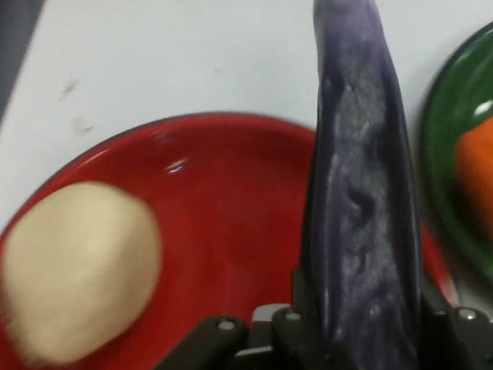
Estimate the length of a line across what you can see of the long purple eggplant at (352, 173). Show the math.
True size: about 2.9 cm
Edge pixels: (312, 172), (411, 175)
Size in pixels = sqrt((411 - 312)^2 + (175 - 172)^2) = 99 px
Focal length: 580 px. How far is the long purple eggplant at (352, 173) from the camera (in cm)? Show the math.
Distance from the camera = focal length * true size / size in pixels = 580 * 2.9 / 99 = 17.0 cm
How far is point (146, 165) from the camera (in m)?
0.347
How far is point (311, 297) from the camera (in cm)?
15.0
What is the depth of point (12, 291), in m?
0.272
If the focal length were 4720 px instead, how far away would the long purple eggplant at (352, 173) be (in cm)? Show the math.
Distance from the camera = focal length * true size / size in pixels = 4720 * 2.9 / 99 = 138.3 cm
